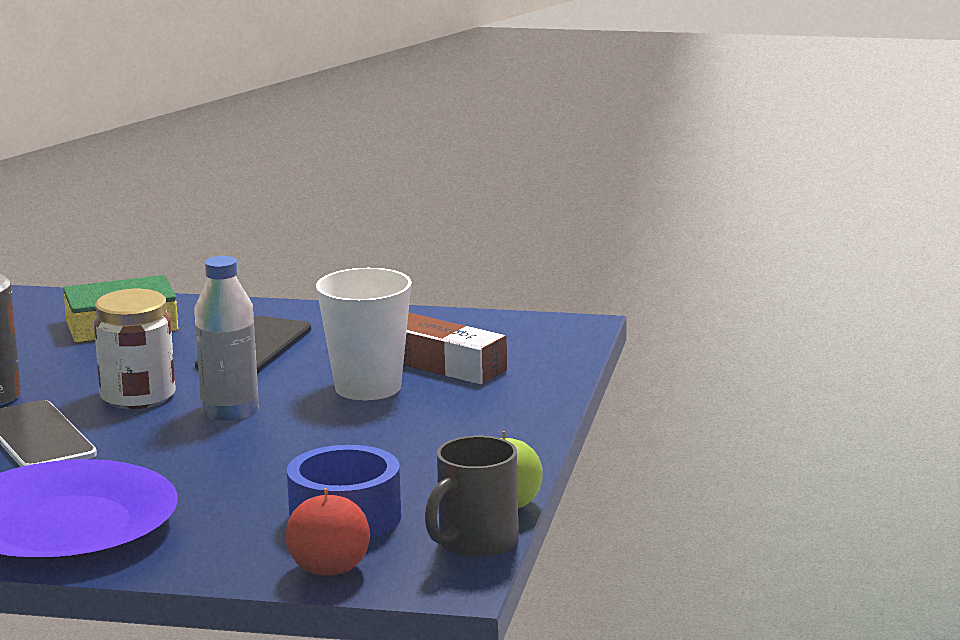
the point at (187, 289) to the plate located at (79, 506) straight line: 2.7 metres
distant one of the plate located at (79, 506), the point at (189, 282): the point at (189, 282)
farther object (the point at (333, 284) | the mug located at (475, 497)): the point at (333, 284)
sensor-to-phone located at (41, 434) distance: 2.3 metres
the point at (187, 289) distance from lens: 4.8 metres
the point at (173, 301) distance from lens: 2.6 metres
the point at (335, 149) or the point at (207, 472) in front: the point at (207, 472)
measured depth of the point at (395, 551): 2.1 metres
